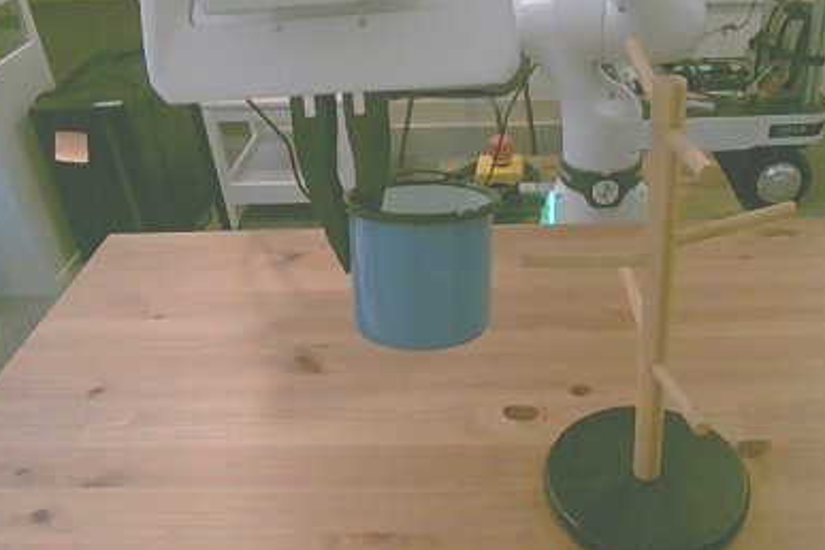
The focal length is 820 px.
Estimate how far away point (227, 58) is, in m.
0.44
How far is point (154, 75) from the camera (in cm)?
44.4
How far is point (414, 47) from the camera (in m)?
0.42
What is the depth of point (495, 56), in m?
0.42
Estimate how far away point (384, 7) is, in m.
0.42
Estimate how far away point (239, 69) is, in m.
0.44
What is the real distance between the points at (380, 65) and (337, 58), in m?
0.02
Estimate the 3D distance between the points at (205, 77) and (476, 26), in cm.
14.9
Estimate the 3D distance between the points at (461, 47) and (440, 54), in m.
0.01
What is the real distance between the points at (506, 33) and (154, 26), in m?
0.19
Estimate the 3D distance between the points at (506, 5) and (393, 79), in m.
0.07
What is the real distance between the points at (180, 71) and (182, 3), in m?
0.04
